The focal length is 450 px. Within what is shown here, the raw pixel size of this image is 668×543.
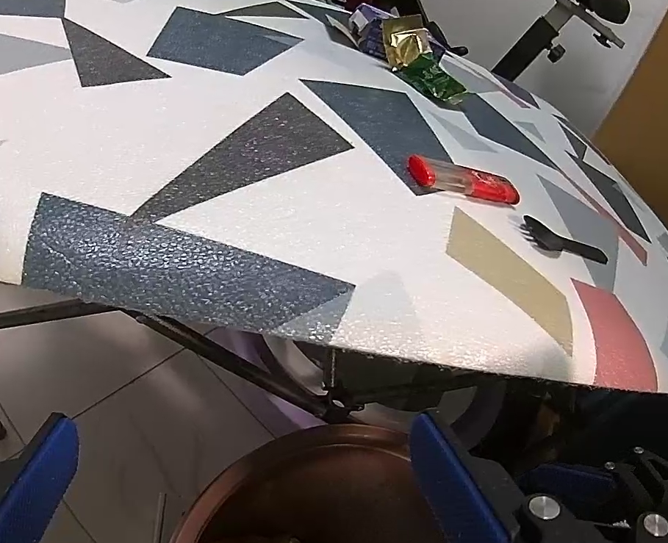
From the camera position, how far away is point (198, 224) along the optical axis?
15.8 centimetres

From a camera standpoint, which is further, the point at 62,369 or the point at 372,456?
the point at 62,369

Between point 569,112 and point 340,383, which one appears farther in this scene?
point 569,112

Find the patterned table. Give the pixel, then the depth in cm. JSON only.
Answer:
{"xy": [9, 213], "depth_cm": 12.7}

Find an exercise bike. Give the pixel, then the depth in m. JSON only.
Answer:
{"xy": [583, 15], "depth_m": 0.875}

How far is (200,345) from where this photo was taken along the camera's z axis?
31.4 centimetres

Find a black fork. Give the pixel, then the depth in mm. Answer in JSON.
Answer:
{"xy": [564, 242], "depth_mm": 282}

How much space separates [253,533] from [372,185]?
36.1cm

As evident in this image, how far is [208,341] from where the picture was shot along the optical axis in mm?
320

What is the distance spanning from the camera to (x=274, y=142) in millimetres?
219

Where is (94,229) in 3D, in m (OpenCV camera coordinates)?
(-0.081, -0.015, 0.138)

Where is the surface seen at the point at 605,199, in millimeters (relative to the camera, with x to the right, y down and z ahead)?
(306, -80, 432)

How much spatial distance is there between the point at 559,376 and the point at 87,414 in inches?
22.90

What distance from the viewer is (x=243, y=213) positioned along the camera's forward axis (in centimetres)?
17.2

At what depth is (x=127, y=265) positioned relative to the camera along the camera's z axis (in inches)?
5.41

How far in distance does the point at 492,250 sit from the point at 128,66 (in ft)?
0.75

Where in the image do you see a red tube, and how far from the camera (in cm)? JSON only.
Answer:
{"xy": [463, 180], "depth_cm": 25.9}

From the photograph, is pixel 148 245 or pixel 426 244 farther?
pixel 426 244

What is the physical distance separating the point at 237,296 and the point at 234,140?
9.1 cm

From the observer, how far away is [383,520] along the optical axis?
0.37 metres

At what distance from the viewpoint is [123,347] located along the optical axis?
0.63m

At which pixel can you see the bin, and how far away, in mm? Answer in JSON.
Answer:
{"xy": [362, 448], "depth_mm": 309}
